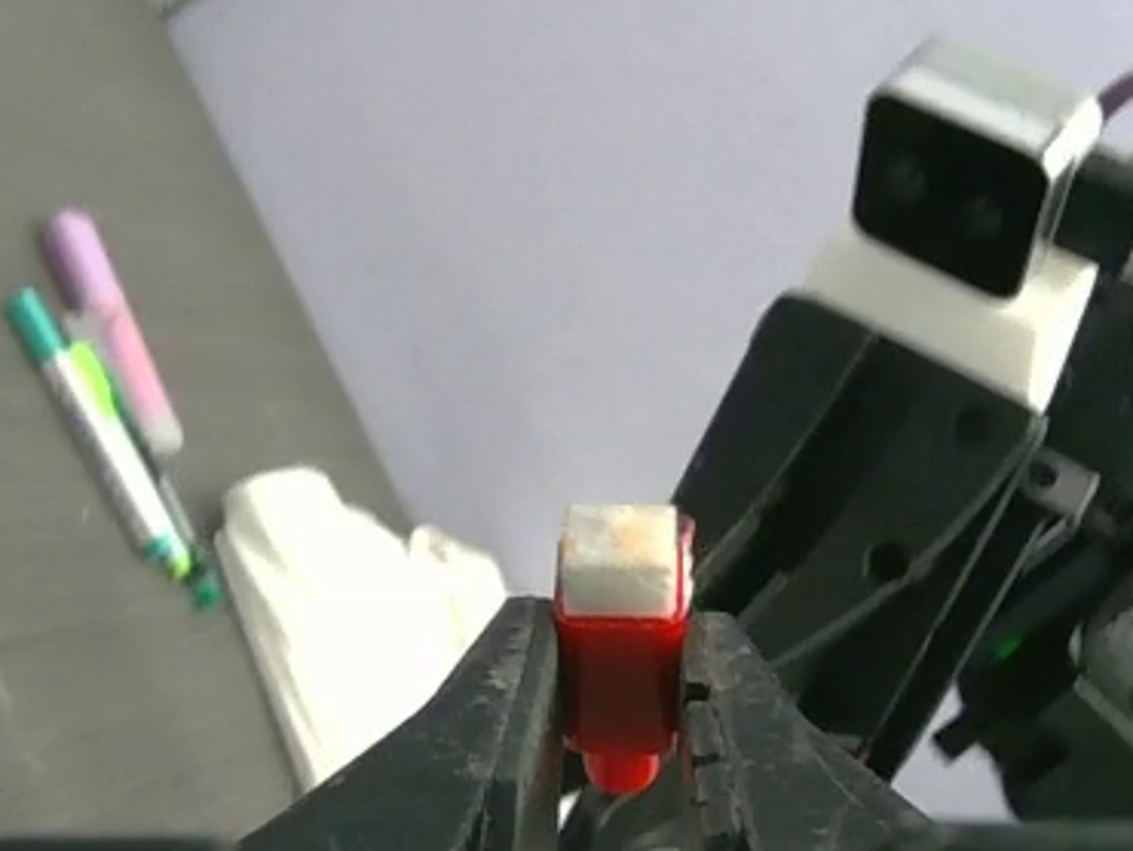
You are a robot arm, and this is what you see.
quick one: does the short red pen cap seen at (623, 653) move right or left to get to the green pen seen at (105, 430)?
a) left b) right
a)
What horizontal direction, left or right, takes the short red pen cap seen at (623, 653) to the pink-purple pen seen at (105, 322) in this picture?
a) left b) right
a)
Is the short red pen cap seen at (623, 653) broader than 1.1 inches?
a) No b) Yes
a)
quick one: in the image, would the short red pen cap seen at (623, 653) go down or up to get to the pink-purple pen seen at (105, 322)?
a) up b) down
a)
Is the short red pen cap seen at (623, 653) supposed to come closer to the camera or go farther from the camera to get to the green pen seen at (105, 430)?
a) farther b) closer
a)
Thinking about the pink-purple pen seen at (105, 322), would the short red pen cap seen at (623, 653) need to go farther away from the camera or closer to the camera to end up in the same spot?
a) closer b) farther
b)
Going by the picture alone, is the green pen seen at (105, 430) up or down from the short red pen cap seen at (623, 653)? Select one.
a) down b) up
b)
